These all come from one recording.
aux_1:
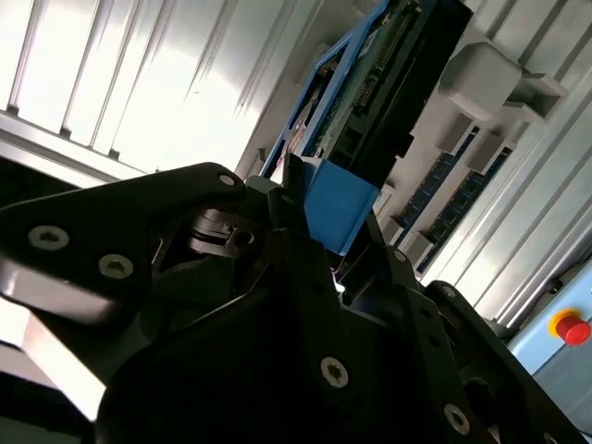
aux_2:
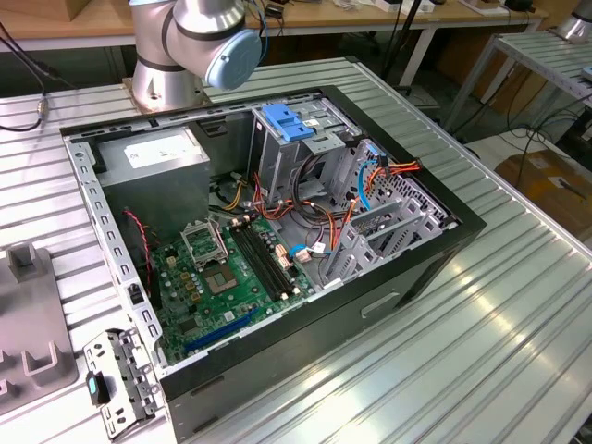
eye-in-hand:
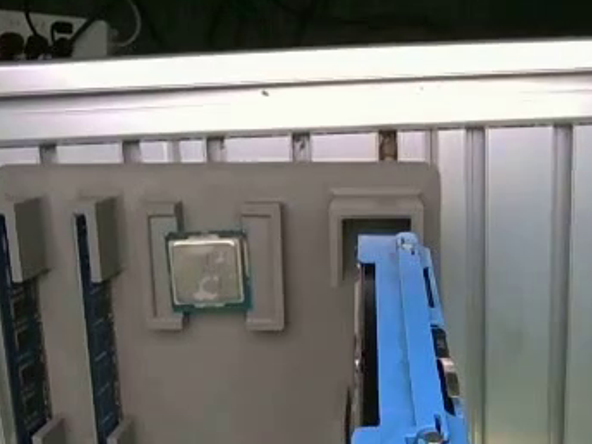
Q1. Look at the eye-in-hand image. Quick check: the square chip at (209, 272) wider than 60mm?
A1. Nope

